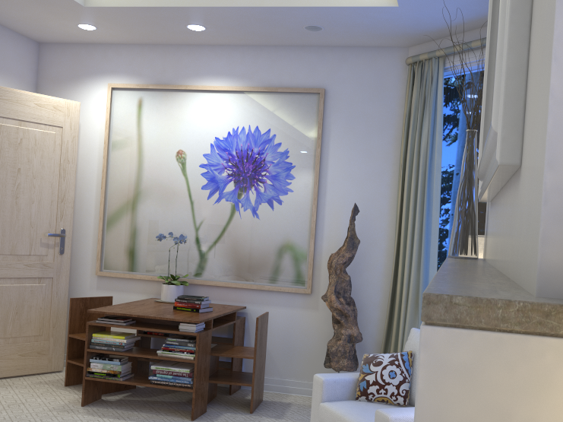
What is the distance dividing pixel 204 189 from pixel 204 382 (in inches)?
58.7

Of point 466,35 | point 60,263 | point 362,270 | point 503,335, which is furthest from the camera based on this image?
point 60,263

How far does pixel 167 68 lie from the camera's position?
5.15 metres

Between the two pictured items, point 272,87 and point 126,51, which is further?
point 126,51

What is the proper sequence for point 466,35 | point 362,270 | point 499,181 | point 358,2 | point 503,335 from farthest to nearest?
point 362,270 → point 466,35 → point 358,2 → point 499,181 → point 503,335

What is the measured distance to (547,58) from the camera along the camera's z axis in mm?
648

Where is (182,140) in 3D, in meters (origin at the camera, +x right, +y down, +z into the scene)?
(-0.73, -0.52, 5.08)

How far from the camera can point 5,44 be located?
5056 mm

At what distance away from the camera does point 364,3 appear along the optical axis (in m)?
3.93

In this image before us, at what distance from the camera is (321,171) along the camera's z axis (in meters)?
4.81

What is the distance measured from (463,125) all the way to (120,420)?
2781 millimetres

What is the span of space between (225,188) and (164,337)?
1.15 m

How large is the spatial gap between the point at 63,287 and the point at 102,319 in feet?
3.26

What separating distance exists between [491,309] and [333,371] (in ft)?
14.1

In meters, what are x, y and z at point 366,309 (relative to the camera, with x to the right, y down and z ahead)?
(0.60, 0.69, 4.68)

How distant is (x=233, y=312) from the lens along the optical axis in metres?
4.69

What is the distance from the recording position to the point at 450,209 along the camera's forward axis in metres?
4.33

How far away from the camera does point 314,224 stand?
4774 mm

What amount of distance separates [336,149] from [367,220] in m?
0.56

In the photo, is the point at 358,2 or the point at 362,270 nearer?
the point at 358,2

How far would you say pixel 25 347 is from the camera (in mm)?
4896

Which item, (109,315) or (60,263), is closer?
(109,315)

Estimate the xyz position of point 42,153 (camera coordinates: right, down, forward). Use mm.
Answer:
(-1713, -411, 4959)
